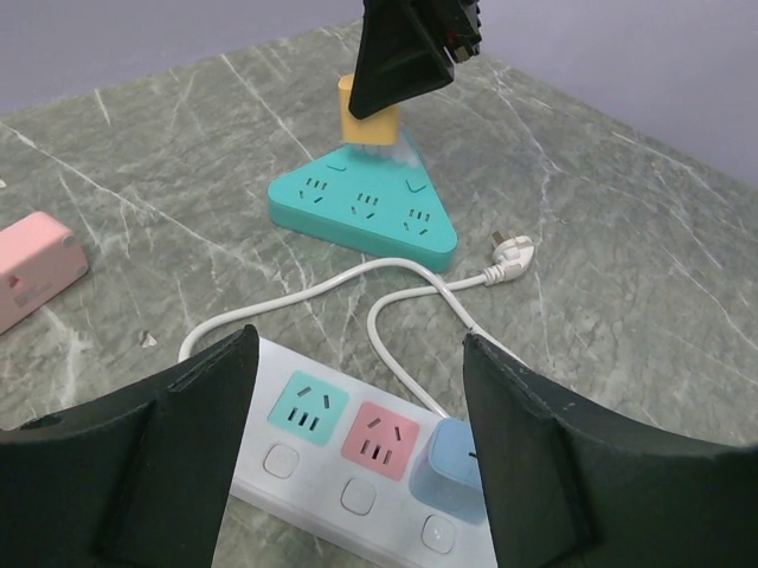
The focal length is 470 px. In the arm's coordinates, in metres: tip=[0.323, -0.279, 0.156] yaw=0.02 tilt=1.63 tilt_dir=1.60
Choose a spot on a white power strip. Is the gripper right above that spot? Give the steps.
White power strip: pixel (333, 450)
Going straight down, the gripper lands at: (333, 470)
Gap right in the image ≈ -0.001 m
Gap up in the image ≈ 0.010 m
Image right, in the arm's axes = (cos(yaw), sin(yaw)) = (cos(0.02), sin(0.02)) = (1.000, 0.020)
Image up, in the arm's axes = (-sin(yaw), cos(yaw)) = (-0.020, 1.000)
Move = gap right * image right + gap up * image up = -0.001 * (1.000, 0.020) + 0.010 * (-0.020, 1.000) = (-0.001, 0.010) m
New position = tip + move = (0.323, -0.279) + (-0.001, 0.010) = (0.322, -0.269) m
Distance to move = sqrt((-0.001)^2 + 0.010^2) = 0.010 m
Lined up (within 0.02 m)? 0.010 < 0.02, so yes
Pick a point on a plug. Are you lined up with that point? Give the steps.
Plug: pixel (445, 478)
Going straight down, the gripper lands at: (333, 470)
Gap right in the image ≈ 0.047 m
Gap up in the image ≈ -0.014 m
Image right, in the arm's axes = (cos(yaw), sin(yaw)) = (cos(0.02), sin(0.02)) = (1.000, 0.020)
Image up, in the arm's axes = (-sin(yaw), cos(yaw)) = (-0.020, 1.000)
Move = gap right * image right + gap up * image up = 0.047 * (1.000, 0.020) + (-0.014) * (-0.020, 1.000) = (0.047, -0.013) m
New position = tip + move = (0.323, -0.279) + (0.047, -0.013) = (0.370, -0.292) m
Distance to move = sqrt(0.047^2 + (-0.013)^2) = 0.049 m
Lined up (within 0.02 m)? 0.049 >= 0.02, so no
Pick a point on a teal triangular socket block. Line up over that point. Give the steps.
Teal triangular socket block: pixel (367, 200)
Going straight down, the gripper lands at: (333, 470)
Gap right in the image ≈ 0.009 m
Gap up in the image ≈ 0.206 m
Image right, in the arm's axes = (cos(yaw), sin(yaw)) = (cos(0.02), sin(0.02)) = (1.000, 0.020)
Image up, in the arm's axes = (-sin(yaw), cos(yaw)) = (-0.020, 1.000)
Move = gap right * image right + gap up * image up = 0.009 * (1.000, 0.020) + 0.206 * (-0.020, 1.000) = (0.005, 0.206) m
New position = tip + move = (0.323, -0.279) + (0.005, 0.206) = (0.328, -0.073) m
Distance to move = sqrt(0.005^2 + 0.206^2) = 0.206 m
Lined up already (within 0.02 m)? 0.206 >= 0.02, so no
